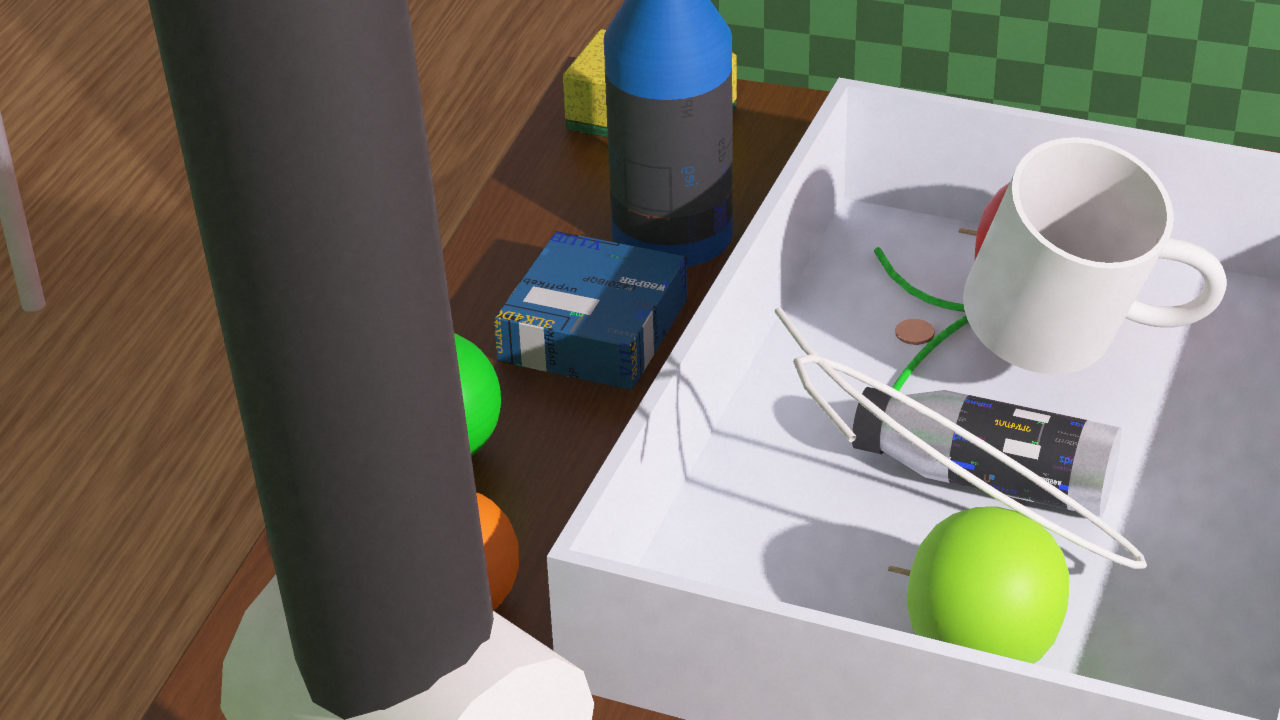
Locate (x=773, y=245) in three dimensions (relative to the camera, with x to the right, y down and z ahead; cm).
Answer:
(6.7, -5.7, 114.2)

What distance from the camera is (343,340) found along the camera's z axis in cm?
65.2

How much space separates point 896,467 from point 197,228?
1926 mm

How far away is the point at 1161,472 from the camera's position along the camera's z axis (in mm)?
1073

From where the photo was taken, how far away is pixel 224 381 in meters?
2.62

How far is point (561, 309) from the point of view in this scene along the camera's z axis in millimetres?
1146

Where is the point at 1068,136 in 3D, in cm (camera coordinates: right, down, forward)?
(22.3, -11.6, 118.6)

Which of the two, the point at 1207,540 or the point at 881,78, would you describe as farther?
the point at 881,78

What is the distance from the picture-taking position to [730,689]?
37.03 inches

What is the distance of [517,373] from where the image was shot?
1152 millimetres

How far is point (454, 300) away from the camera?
1.20m

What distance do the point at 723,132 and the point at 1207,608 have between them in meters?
0.36

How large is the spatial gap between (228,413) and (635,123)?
1.49m

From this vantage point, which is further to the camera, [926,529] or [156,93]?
[156,93]

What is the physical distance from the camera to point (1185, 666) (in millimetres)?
974

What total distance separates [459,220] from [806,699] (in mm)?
1989

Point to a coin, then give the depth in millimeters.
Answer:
(914, 331), 1162 millimeters

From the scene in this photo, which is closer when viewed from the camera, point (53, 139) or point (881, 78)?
point (881, 78)
